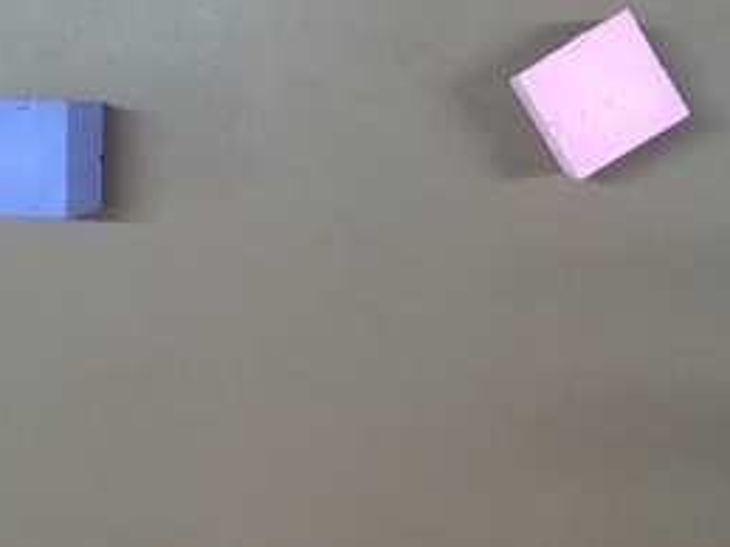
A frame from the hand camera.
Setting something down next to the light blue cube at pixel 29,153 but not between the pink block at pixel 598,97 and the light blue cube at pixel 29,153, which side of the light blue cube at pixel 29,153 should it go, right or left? left
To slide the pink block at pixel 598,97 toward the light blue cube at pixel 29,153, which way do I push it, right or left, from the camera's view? left
